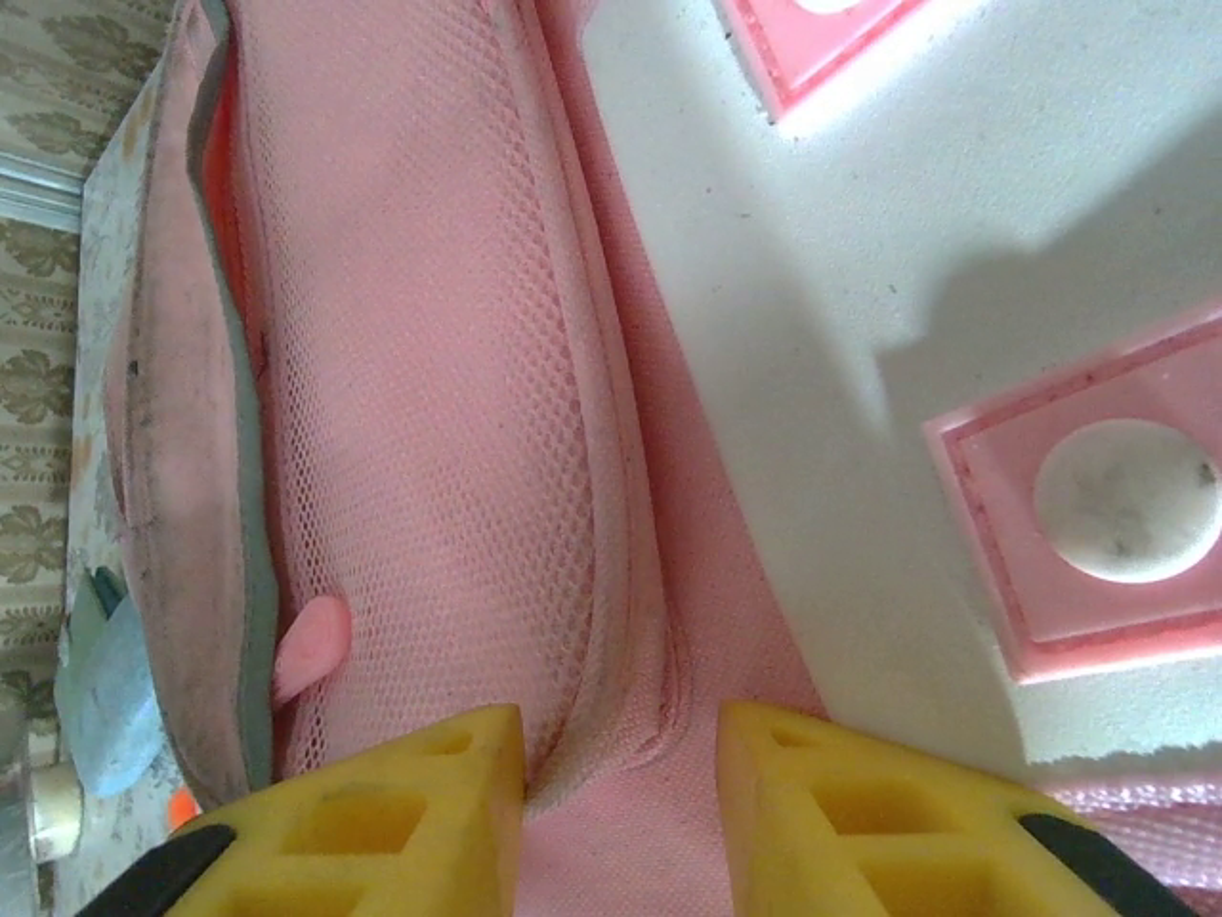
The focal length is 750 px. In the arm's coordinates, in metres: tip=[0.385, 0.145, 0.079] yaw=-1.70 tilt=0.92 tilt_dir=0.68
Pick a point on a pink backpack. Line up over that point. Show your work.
Pink backpack: at (401, 383)
Going straight down, the gripper lands at: (626, 742)
Gap right in the picture ≈ -0.040 m
Gap up in the picture ≈ 0.052 m
Picture right, in the arm's axes = (cos(yaw), sin(yaw)) = (cos(-1.70), sin(-1.70)) = (-0.129, -0.992)
Picture up, in the arm's axes = (-sin(yaw), cos(yaw)) = (0.992, -0.129)
Move = gap right · picture right + gap up · picture up = -0.040 · (-0.129, -0.992) + 0.052 · (0.992, -0.129) = (0.057, 0.033) m
Goal = tip + move = (0.385, 0.145) + (0.057, 0.033) = (0.442, 0.178) m
Distance to move = √(0.057² + 0.033²) = 0.066 m
Lined up to begin with (within 0.02 m)? 0.066 ≥ 0.02, so no
